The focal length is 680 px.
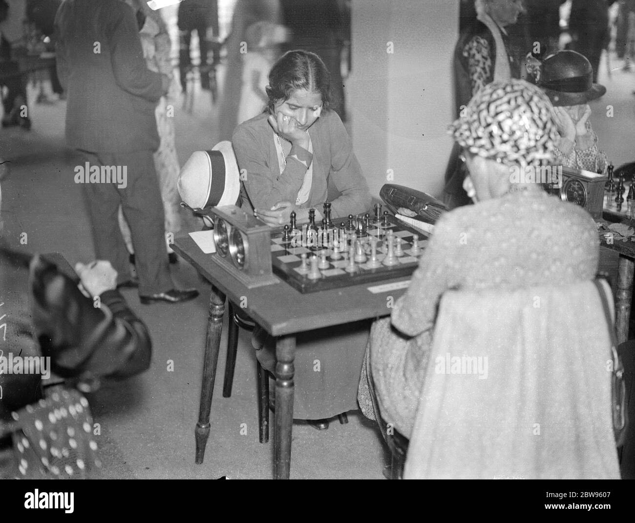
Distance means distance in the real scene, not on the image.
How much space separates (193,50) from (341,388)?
10.00 ft

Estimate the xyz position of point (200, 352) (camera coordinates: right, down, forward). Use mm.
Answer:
(-709, 548, 4117)

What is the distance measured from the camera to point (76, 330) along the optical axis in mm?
2006

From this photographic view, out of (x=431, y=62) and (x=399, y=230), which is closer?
(x=399, y=230)

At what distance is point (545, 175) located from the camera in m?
2.18

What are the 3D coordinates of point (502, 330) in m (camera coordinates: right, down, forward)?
(0.53, 0.20, 1.96)

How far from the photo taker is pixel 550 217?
1.92 m

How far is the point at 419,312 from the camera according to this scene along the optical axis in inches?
81.4

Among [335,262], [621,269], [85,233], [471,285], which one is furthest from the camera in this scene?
[85,233]

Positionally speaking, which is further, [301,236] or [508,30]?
[508,30]

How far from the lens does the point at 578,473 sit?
2.14 metres

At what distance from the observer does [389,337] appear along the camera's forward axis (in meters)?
2.38

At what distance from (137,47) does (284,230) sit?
7.53 ft

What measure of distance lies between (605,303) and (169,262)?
12.0ft

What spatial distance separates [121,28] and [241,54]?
1181mm

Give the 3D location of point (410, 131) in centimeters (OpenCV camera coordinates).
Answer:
(79, -110, 579)

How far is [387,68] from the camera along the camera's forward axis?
5.56 metres

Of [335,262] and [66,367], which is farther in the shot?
[335,262]

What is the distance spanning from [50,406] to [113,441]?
1053 mm

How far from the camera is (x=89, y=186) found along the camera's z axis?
4672 mm

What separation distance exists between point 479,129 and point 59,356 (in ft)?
4.70

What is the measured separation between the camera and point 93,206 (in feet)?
15.2

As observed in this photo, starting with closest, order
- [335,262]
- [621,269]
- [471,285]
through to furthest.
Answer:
[471,285] < [335,262] < [621,269]
